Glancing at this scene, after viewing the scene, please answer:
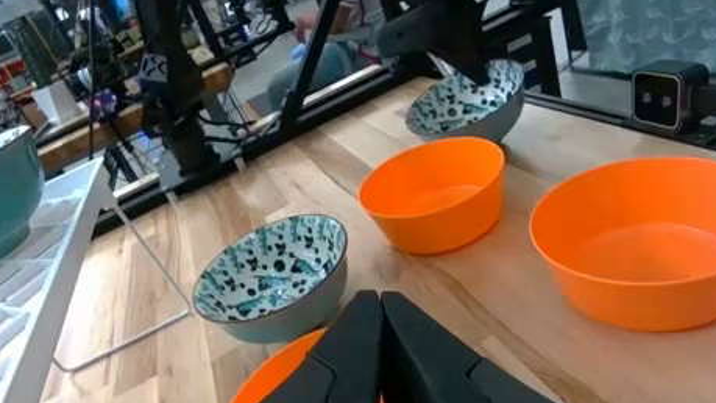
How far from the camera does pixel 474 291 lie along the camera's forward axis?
347 mm

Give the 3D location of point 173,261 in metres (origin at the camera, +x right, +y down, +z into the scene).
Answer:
(-0.206, 0.067, 0.556)

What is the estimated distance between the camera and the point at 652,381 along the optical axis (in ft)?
0.814

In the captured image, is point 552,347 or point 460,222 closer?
point 552,347

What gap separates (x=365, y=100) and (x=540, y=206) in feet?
1.634

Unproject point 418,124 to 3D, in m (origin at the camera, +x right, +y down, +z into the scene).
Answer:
(0.062, -0.078, 0.526)

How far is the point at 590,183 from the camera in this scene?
1.116ft

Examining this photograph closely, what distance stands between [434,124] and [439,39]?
8.1 cm

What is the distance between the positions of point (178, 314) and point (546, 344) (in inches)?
12.56

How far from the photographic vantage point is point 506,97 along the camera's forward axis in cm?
50.9

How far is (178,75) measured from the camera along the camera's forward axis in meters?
0.665

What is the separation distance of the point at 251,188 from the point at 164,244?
0.428ft

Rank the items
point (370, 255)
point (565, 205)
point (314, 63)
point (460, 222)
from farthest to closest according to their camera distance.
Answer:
1. point (314, 63)
2. point (370, 255)
3. point (460, 222)
4. point (565, 205)

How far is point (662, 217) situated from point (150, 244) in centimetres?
54.0

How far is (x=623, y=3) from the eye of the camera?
6.874 ft

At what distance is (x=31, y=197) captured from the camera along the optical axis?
0.992 ft

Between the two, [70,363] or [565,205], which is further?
[70,363]

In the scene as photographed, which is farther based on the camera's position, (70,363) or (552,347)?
(70,363)

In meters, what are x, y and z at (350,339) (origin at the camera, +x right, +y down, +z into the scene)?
(-0.001, 0.022, 0.079)

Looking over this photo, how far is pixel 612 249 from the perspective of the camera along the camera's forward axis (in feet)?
1.087

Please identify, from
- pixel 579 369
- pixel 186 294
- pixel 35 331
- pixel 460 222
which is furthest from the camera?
pixel 186 294

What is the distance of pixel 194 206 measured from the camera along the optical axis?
677 millimetres

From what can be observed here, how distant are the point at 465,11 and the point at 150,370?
43.7 cm
